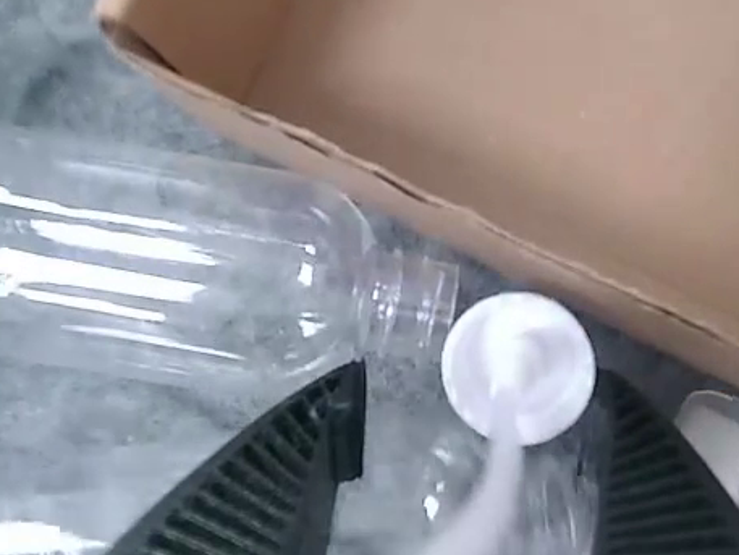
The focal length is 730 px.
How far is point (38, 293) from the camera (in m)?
0.158
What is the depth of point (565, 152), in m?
0.160
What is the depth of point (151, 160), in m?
0.160
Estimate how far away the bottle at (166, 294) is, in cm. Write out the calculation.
Physical span: about 4.9 cm
Edges: (154, 380), (187, 158)
Span in pixels = sqrt((187 - 154)^2 + (380 - 158)^2) = 224 px
Distance = focal length * physical span / span in pixels = 730 * 4.9 / 224 = 16.0 cm
